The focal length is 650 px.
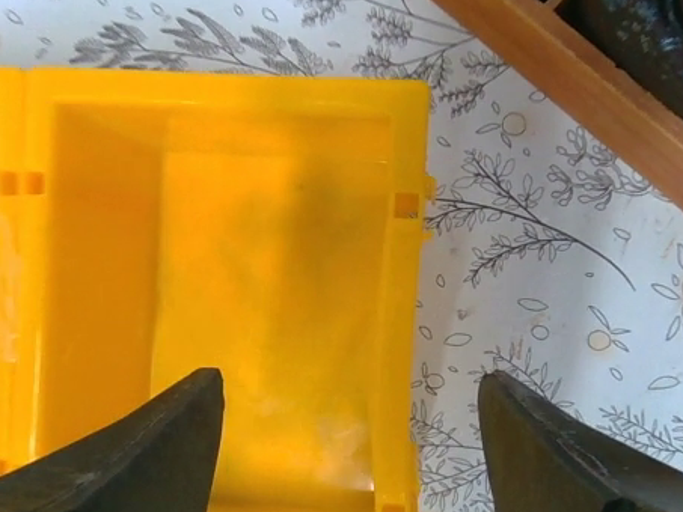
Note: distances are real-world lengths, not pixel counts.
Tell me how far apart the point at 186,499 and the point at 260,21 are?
0.682 ft

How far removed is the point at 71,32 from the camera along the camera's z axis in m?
0.281

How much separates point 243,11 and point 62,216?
4.69 inches

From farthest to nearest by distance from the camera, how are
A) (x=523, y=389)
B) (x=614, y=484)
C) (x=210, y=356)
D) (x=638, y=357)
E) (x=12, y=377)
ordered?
(x=210, y=356)
(x=638, y=357)
(x=12, y=377)
(x=523, y=389)
(x=614, y=484)

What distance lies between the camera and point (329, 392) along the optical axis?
26.0 centimetres

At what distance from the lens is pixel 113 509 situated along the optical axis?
3.19 inches

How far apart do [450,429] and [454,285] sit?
58 millimetres

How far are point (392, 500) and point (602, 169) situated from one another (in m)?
0.151

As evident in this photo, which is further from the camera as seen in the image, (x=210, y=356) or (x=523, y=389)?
(x=210, y=356)

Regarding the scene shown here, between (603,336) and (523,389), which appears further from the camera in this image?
(603,336)

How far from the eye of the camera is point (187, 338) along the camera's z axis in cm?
26.8

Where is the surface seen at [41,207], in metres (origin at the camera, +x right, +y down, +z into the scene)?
(-0.089, -0.014, 0.196)

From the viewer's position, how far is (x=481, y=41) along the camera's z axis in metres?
0.256

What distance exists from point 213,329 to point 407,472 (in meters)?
0.115

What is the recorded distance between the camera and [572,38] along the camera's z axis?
20.5 cm

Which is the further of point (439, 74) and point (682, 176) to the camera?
point (439, 74)

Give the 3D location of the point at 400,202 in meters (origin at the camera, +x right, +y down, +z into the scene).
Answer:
(0.016, -0.015, 0.183)

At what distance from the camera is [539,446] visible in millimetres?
98

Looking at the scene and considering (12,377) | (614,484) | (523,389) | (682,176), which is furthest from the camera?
(682,176)

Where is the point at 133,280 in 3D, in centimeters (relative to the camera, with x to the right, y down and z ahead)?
(-7.9, 1.0, 25.0)

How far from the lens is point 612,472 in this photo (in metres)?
0.083

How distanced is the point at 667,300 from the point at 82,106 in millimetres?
216

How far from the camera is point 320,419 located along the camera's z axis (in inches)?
10.24
